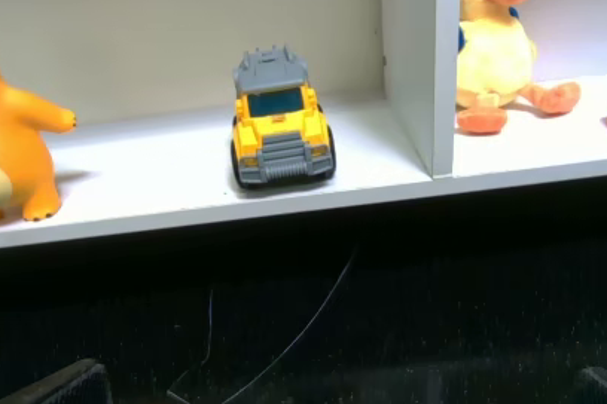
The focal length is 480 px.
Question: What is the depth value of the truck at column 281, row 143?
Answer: Relative to the camera, the truck at column 281, row 143 sits at a depth of 0.278 metres.

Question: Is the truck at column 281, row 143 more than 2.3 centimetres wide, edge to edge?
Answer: Yep.

